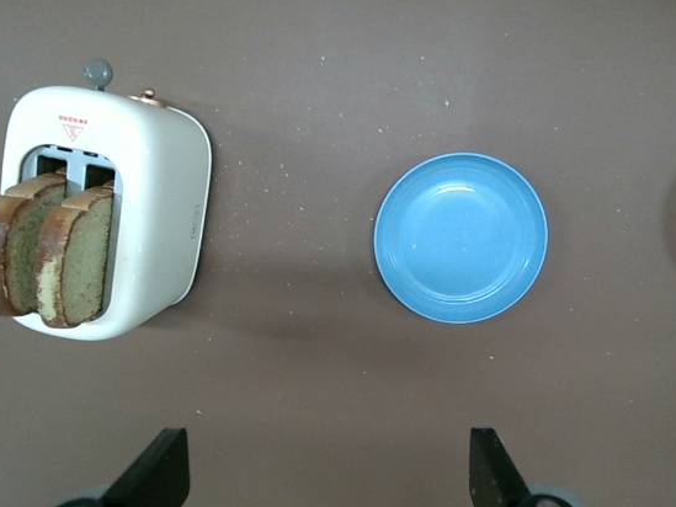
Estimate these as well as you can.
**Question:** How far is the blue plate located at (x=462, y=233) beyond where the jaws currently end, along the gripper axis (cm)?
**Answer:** roughly 40.6 cm

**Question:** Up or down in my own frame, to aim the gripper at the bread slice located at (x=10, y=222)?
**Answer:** up

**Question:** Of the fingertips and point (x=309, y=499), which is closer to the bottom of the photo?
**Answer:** point (x=309, y=499)

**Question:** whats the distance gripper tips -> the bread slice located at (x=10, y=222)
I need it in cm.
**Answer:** roughly 31.5 cm

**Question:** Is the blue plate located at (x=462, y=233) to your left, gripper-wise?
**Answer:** no

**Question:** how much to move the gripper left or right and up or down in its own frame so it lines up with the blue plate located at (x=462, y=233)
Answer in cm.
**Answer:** right: 12.9 cm, then up: 5.6 cm

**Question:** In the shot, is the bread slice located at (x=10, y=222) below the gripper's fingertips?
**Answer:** no

